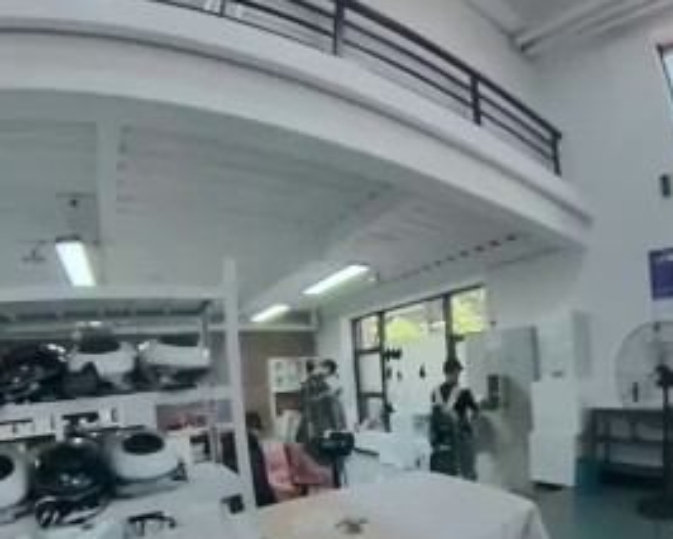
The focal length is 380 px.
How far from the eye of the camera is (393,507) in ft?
3.42

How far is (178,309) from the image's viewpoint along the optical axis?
215.7cm

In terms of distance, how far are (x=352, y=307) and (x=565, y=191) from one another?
4229 millimetres

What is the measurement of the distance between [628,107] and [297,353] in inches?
241.04

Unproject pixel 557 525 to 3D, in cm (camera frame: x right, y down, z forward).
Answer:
(155.4, 177.5, 199.3)

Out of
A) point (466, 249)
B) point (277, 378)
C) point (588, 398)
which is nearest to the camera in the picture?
point (588, 398)

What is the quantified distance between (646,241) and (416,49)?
104.53 inches

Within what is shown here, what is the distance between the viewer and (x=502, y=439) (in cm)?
355.6

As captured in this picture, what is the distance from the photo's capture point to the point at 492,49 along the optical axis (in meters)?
3.95

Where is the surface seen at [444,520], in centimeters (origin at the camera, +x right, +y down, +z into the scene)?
(28.2, 69.5, 88.3)

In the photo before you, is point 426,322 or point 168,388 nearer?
point 168,388

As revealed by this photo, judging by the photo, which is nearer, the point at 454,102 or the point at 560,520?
the point at 560,520

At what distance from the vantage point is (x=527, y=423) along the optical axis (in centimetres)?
333.8

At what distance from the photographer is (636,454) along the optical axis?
8.159ft

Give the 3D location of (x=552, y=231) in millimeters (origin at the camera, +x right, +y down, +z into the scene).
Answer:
(1927, -445, 3241)

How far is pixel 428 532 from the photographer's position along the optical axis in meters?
0.82

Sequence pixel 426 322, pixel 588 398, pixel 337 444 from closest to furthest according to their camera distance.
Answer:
1. pixel 337 444
2. pixel 588 398
3. pixel 426 322

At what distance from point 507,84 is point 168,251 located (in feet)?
12.83

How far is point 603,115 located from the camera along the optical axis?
357.0 cm

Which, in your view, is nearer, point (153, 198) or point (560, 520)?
point (560, 520)

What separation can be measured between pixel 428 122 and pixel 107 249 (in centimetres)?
284.7

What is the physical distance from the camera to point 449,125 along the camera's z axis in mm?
2517

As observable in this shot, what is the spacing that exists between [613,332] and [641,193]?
4.664 ft
